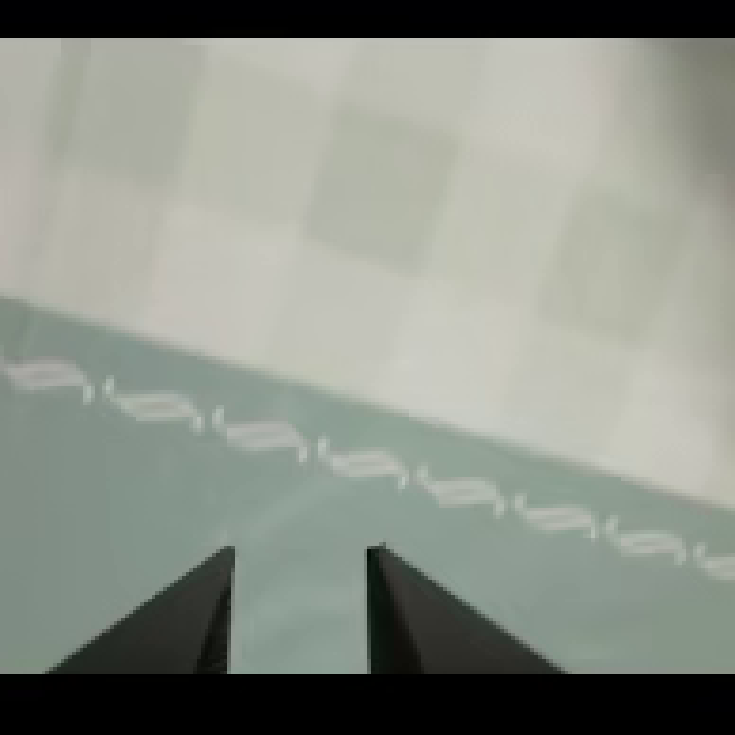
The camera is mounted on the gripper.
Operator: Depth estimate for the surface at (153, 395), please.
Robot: 0.278 m
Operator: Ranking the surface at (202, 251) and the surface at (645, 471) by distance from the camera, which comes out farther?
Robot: the surface at (645, 471)
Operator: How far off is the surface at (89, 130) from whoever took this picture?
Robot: 0.256 m
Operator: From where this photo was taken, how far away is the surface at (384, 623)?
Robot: 0.174 m
